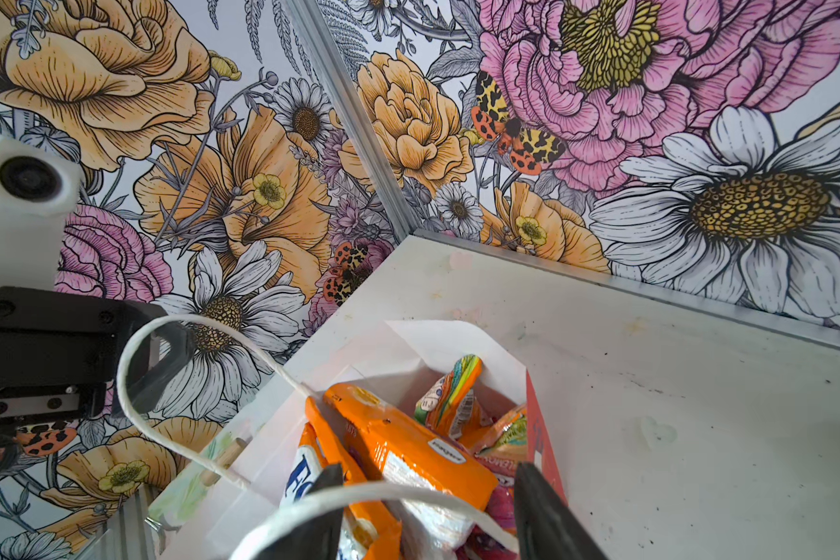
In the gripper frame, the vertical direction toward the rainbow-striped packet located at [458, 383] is down.
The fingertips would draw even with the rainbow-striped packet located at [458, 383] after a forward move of 0.117 metres.
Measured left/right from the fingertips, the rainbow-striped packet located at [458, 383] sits 0.023 metres to the right.
